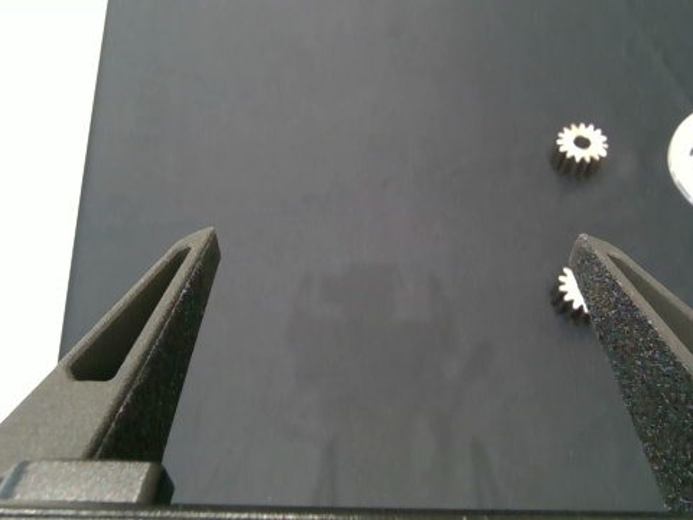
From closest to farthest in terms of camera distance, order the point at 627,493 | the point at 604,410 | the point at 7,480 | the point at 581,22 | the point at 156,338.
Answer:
the point at 7,480, the point at 156,338, the point at 627,493, the point at 604,410, the point at 581,22

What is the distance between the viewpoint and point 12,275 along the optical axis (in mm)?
432

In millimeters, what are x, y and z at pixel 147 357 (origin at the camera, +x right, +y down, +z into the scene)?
(-35, 17, 82)

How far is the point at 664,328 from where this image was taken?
0.089 m

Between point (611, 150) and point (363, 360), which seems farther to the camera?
point (611, 150)

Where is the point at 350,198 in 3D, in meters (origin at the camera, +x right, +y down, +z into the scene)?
(0.004, -0.056, 0.429)

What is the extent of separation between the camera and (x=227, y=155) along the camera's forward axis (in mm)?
466

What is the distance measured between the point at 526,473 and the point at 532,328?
104mm

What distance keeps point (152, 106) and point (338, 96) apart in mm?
202

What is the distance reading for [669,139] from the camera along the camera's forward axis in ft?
1.378

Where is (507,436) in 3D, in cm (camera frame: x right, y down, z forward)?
(11.4, 12.5, 32.8)

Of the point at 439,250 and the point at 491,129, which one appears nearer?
the point at 439,250

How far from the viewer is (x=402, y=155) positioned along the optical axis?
0.444 metres

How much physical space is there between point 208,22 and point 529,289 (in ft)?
1.559

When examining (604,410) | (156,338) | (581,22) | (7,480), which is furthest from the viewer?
(581,22)

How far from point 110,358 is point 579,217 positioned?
39.6 cm

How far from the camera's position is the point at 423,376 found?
0.352 m

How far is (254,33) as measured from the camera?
1.777 ft

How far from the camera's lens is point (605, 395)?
332 mm

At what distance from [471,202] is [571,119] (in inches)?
5.41

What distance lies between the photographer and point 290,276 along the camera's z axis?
1.315 ft

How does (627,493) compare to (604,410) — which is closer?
(627,493)

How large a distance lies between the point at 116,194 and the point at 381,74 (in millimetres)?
295
